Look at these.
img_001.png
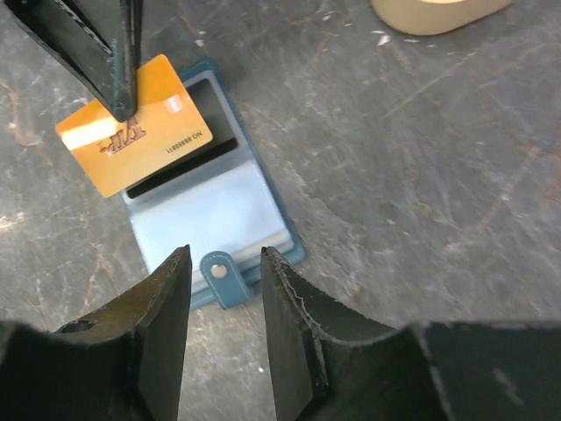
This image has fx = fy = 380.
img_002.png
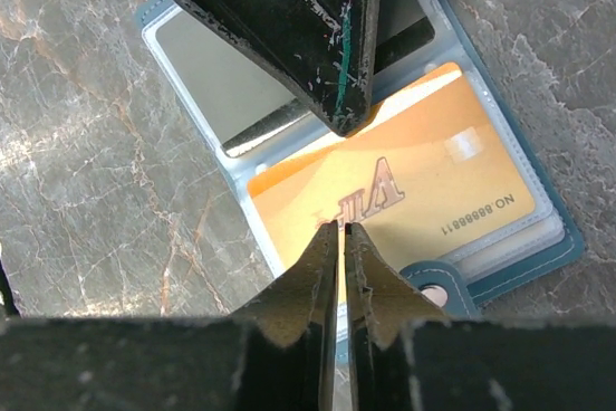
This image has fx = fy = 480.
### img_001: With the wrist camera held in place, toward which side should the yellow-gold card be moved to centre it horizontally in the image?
Right

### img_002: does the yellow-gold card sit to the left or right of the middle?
Right

